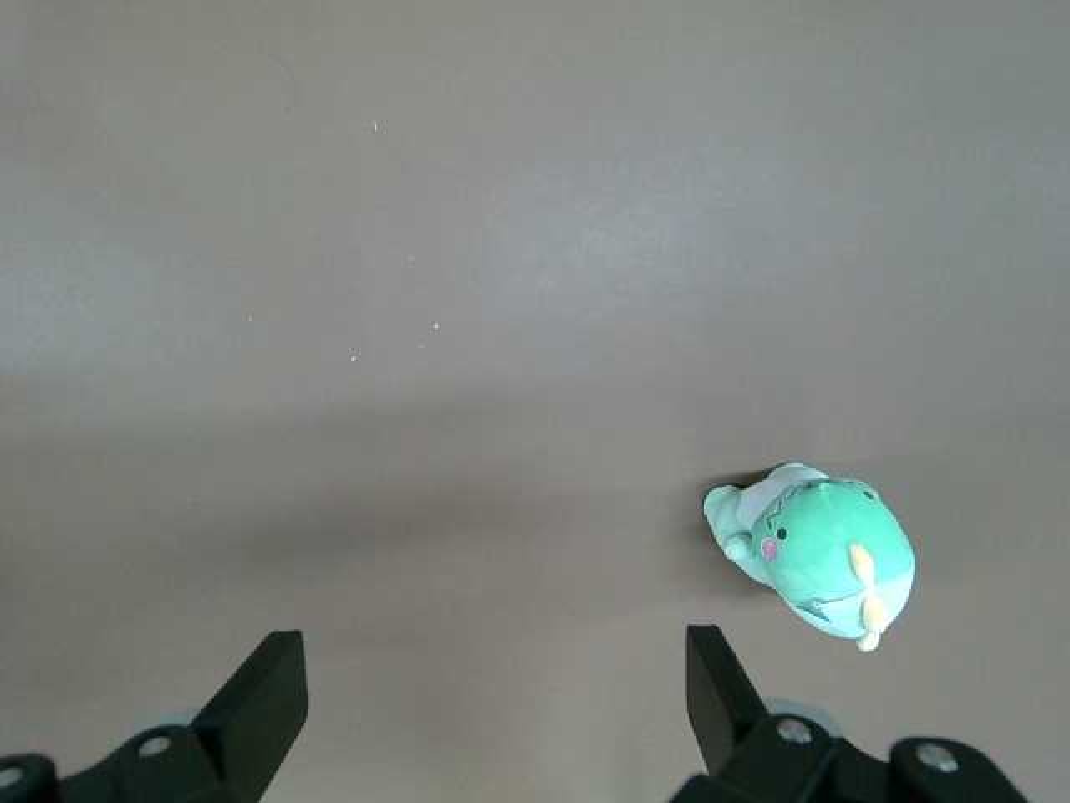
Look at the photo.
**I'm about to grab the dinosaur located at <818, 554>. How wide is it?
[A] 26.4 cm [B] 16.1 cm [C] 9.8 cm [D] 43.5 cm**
C

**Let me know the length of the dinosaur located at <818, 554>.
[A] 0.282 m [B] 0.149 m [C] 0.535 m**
B

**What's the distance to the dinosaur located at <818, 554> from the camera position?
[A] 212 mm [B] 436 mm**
B

